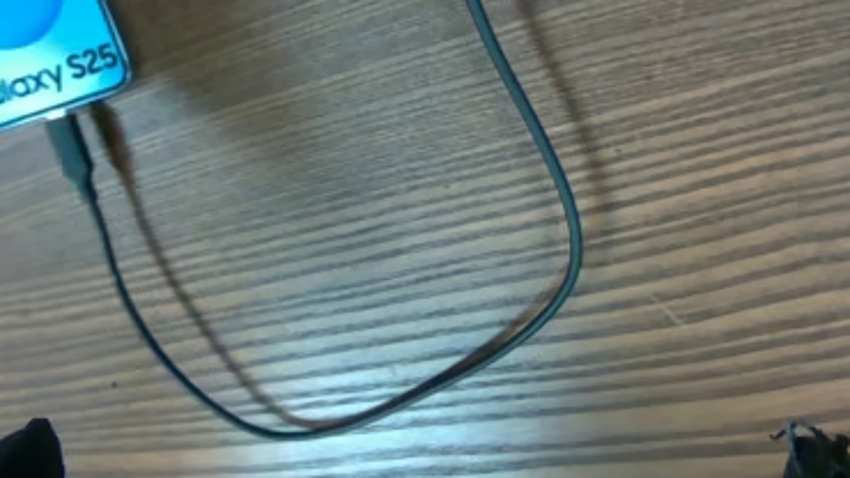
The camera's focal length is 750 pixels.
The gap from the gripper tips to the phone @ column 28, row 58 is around 23.7 centimeters.
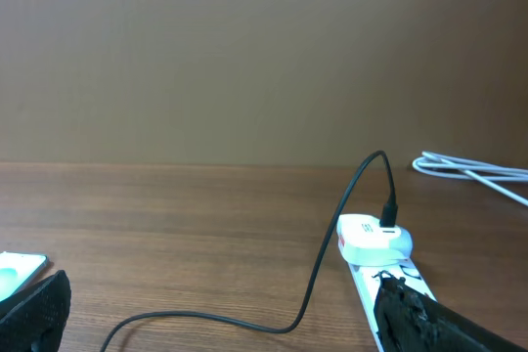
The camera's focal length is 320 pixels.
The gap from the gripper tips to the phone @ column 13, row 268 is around 37.1 centimeters.
